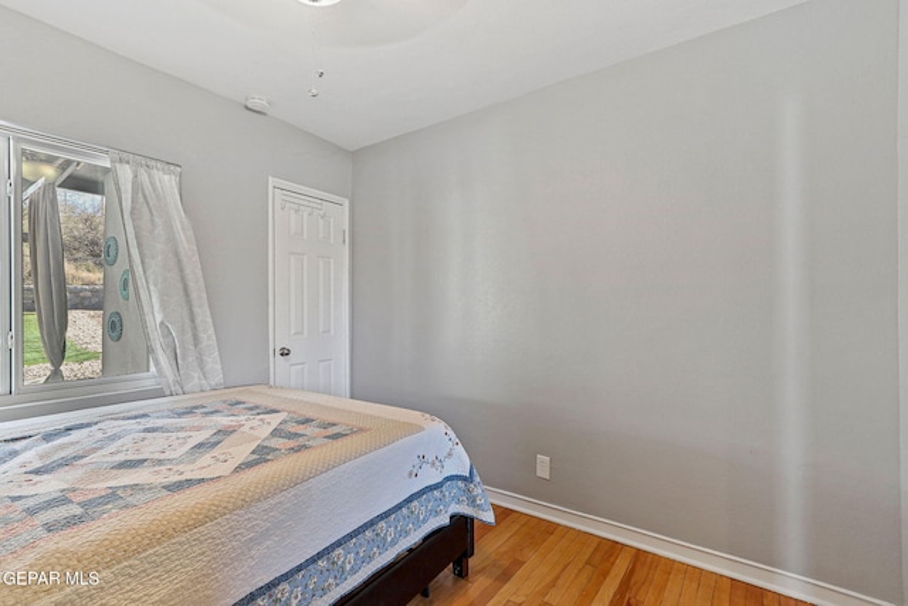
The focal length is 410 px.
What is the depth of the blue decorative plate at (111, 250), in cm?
214.8
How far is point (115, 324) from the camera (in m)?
2.170
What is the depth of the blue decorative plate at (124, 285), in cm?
218.4
